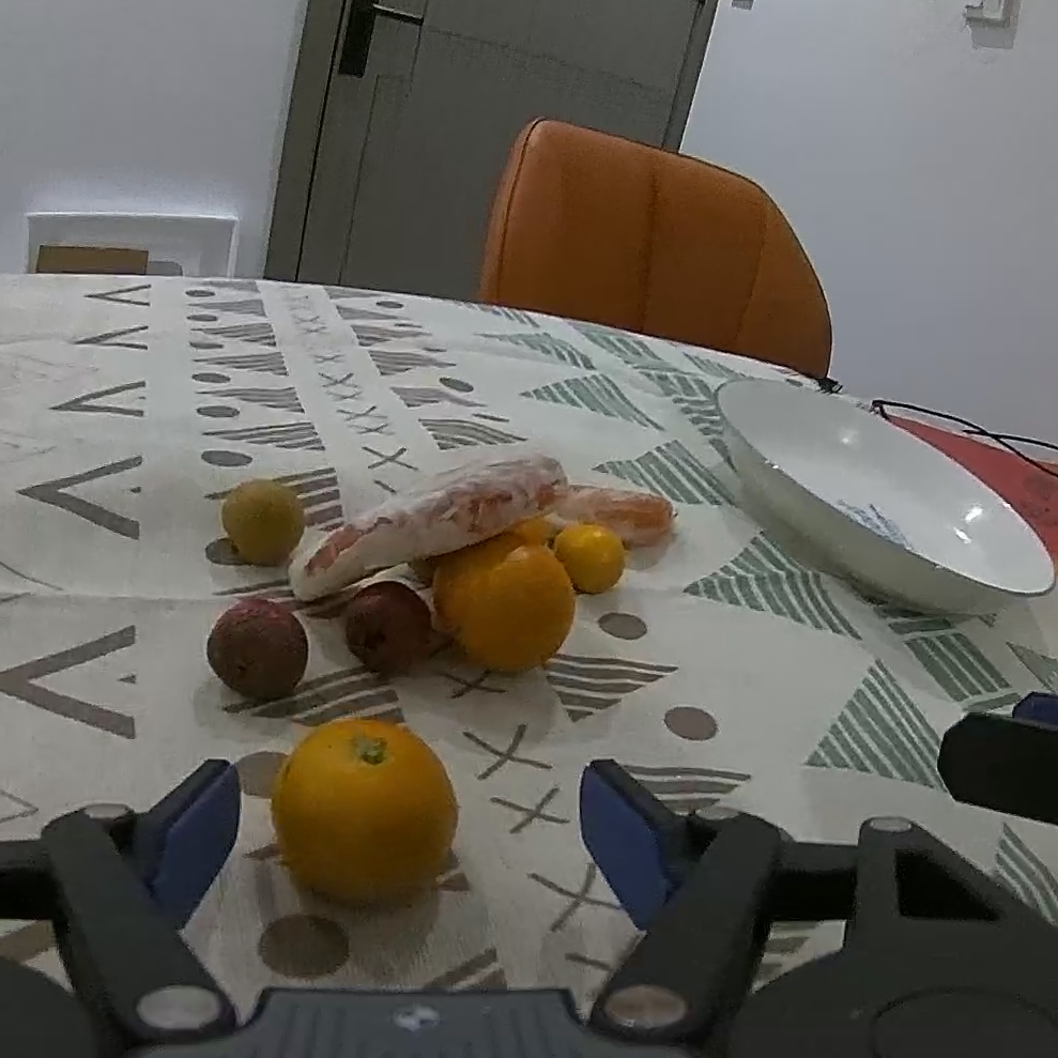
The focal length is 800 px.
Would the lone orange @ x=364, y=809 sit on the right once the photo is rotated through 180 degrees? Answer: yes
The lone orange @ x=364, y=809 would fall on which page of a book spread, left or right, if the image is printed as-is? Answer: left
